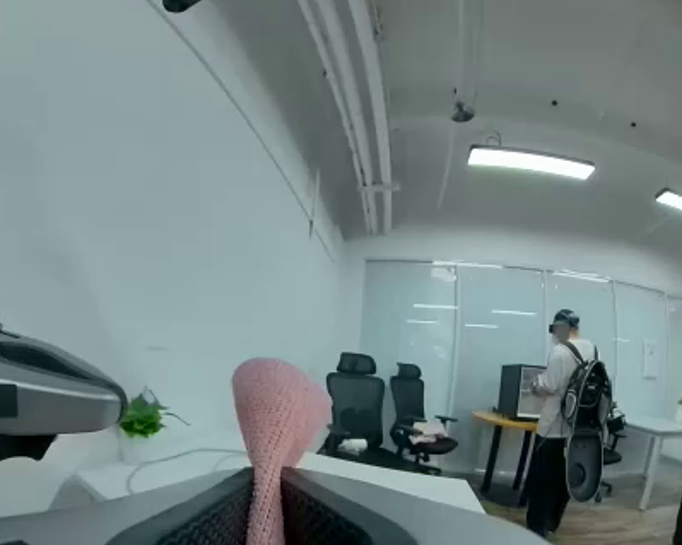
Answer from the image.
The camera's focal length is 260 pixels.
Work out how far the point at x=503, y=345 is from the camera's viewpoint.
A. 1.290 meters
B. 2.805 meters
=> B
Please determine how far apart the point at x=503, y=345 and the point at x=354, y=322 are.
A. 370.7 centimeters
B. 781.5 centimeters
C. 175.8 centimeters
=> C
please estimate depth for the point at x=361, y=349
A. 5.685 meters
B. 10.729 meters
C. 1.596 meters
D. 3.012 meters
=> D
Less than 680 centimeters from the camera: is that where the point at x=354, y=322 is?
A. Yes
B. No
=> A
